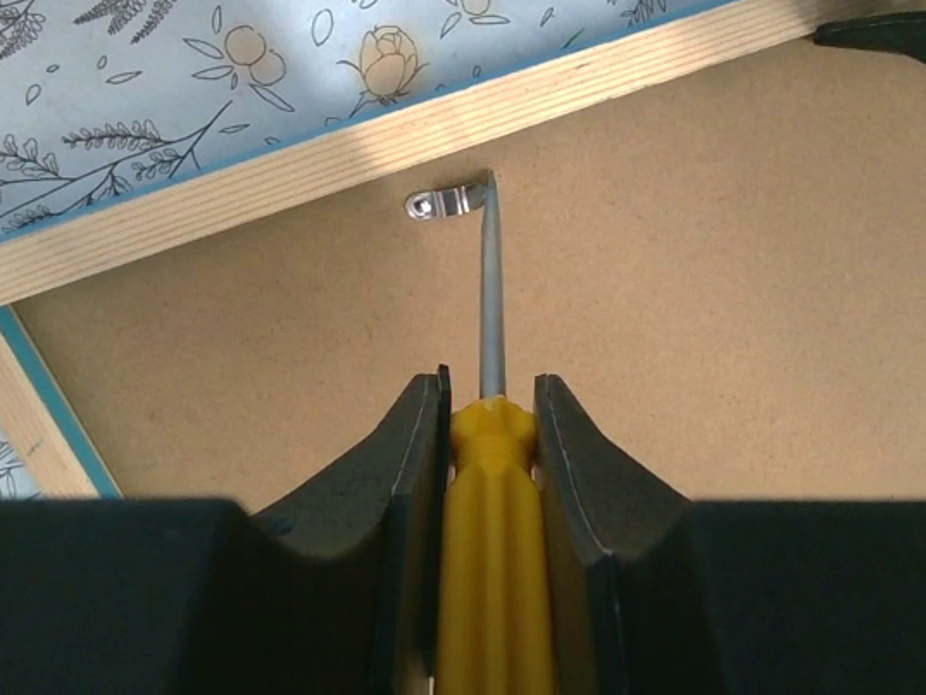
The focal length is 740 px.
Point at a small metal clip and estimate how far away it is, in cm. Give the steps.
Position in the image: (449, 202)
Edges: (406, 209), (486, 196)
Apparent size = √((486 - 406)² + (209 - 196)²) = 81 px
Real size ≈ 2.3 cm
Distance from the camera = focal length · real size / apparent size = 740 · 2.3 / 81 = 21.0 cm
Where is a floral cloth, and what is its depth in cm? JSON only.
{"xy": [62, 35], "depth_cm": 19.2}
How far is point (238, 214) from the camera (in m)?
0.202
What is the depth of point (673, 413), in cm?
24.5
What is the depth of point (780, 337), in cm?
24.2
